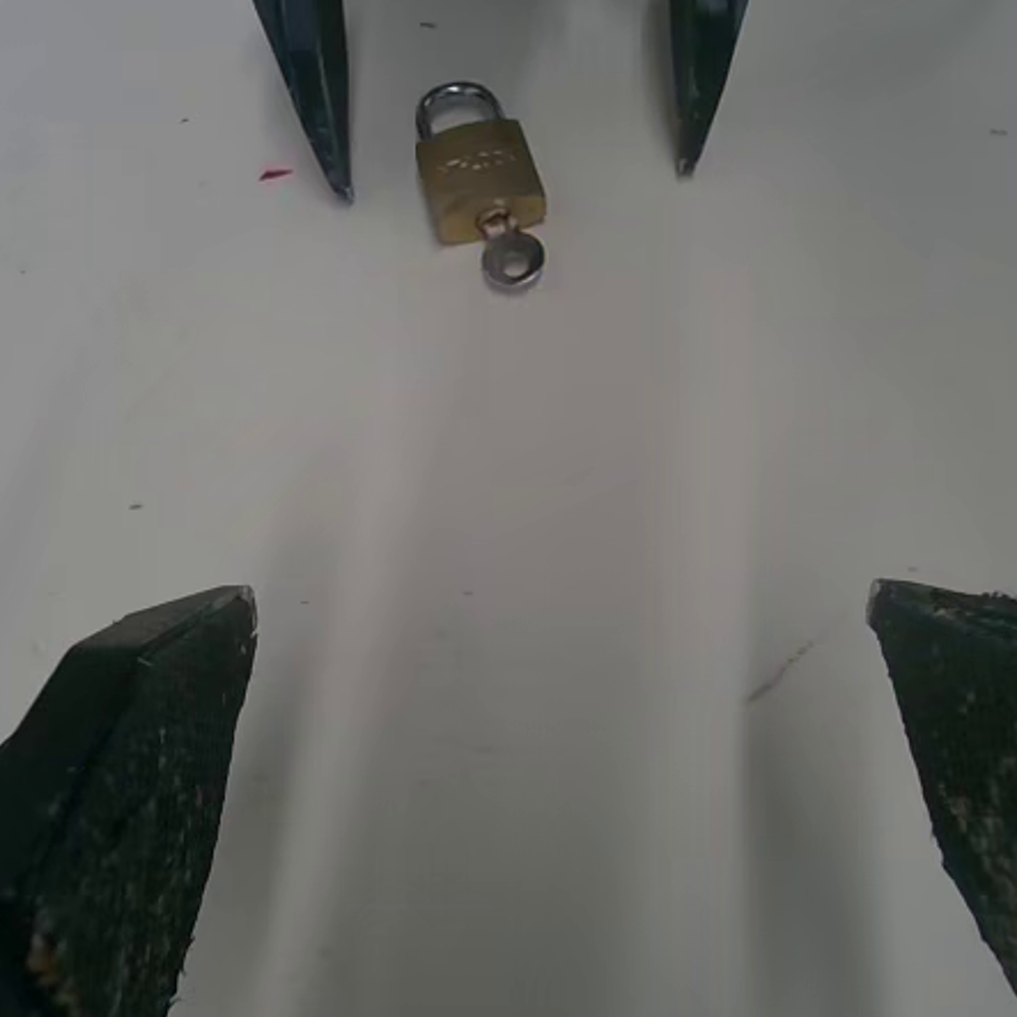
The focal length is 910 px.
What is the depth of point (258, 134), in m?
0.200
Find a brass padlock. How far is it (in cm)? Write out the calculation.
Pixel: (480, 182)
Opposite edges: (427, 202), (535, 169)
Apparent span = √((535 − 427)² + (202 − 169)²) = 113 px
Physical span ≈ 2.2 cm
Distance from the camera = focal length × physical span / apparent span = 910 × 2.2 / 113 = 17.7 cm
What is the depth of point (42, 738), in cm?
6.7
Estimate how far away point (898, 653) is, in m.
0.096
